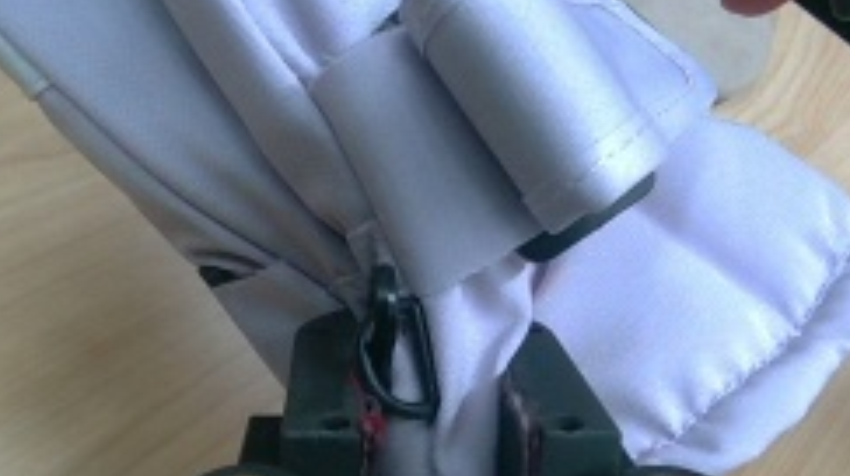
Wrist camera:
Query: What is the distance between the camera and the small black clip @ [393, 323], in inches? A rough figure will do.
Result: 4 inches
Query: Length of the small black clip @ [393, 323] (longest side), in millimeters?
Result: 18 millimeters
